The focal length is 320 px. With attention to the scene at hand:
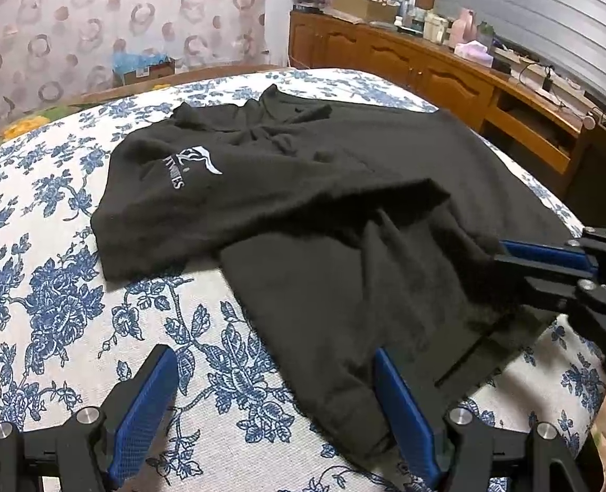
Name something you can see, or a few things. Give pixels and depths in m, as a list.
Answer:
- wooden sideboard (388, 54): 1.310 m
- white logo (193, 167): 0.151 m
- black garment (309, 212): 0.154 m

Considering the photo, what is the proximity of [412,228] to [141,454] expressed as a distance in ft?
0.484

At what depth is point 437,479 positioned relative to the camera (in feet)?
0.182

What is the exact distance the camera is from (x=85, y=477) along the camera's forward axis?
0.043 metres

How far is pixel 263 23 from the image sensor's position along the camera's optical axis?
5.469ft

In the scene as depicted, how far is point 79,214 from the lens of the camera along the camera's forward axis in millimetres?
160

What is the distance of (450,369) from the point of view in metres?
0.118

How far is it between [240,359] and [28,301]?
111 millimetres

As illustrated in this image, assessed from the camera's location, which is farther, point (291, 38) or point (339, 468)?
point (291, 38)

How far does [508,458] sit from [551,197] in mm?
296

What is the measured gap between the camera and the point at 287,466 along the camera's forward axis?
3.52 inches

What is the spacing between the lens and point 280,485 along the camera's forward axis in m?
0.084

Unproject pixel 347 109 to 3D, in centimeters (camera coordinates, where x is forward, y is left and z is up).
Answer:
(29.1, -4.4, 13.1)

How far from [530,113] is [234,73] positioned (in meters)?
1.186

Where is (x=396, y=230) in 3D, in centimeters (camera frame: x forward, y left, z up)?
(15.2, -4.5, 0.8)

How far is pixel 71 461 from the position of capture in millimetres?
46

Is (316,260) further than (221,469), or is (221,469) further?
(316,260)

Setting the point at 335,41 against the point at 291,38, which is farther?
the point at 291,38
